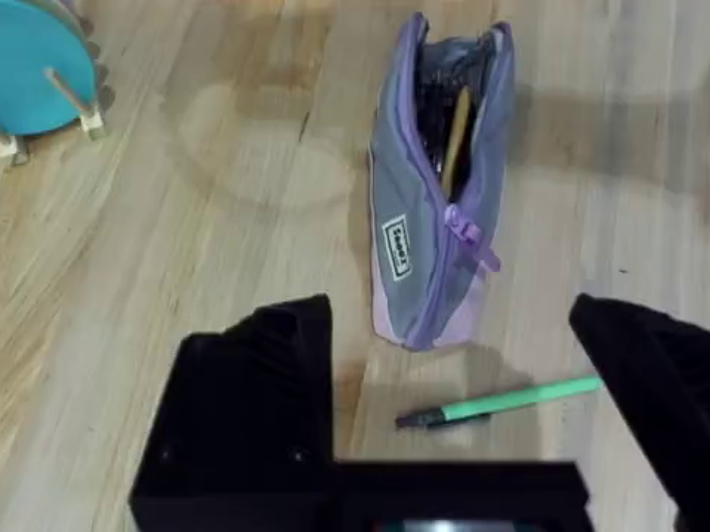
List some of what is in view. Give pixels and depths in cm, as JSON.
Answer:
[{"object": "green pen", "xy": [499, 402], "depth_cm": 37.0}]

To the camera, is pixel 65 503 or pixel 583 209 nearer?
pixel 65 503

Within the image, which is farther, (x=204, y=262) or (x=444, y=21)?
(x=444, y=21)

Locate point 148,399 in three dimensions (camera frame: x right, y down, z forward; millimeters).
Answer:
(-147, 95, 375)

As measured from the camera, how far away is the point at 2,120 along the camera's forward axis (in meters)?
0.403

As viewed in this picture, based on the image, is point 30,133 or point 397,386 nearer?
point 397,386

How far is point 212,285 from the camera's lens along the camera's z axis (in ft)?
1.311

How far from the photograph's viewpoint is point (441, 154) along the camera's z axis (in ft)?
1.304

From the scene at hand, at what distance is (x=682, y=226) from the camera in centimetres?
41.6

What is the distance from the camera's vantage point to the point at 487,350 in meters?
0.387

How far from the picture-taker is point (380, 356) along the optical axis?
385 millimetres

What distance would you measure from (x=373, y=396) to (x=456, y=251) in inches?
5.06

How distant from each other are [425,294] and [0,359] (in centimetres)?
31.1

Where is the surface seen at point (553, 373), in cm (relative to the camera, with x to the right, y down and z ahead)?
(13.9, 7.5, 38.3)

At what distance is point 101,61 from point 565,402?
18.13 inches

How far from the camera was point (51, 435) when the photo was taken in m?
0.367

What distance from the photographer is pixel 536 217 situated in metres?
0.417

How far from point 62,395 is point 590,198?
418mm
